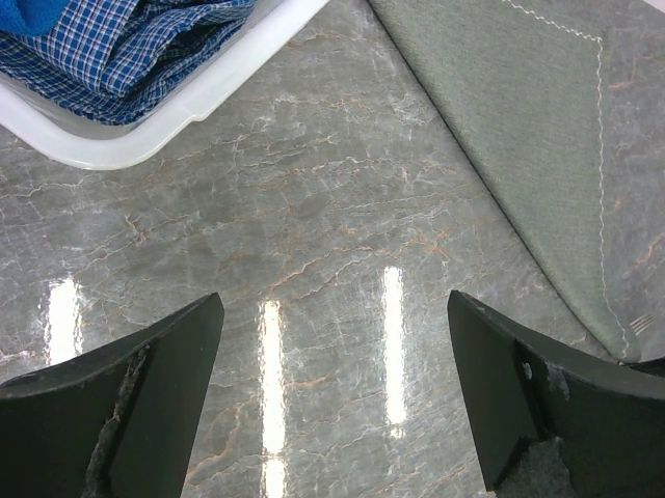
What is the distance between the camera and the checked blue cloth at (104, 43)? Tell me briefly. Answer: From the viewpoint of this photo, the checked blue cloth at (104, 43) is 8.3 in away.
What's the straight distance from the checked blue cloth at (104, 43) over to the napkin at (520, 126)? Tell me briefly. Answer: Going straight from the checked blue cloth at (104, 43) to the napkin at (520, 126) covers 17.3 in.
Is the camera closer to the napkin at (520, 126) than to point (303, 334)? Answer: Nope.
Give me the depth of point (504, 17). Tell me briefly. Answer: The camera is separated from point (504, 17) by 19.0 in.
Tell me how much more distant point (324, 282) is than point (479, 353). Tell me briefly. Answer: The depth of point (324, 282) exceeds that of point (479, 353) by 9.5 in.
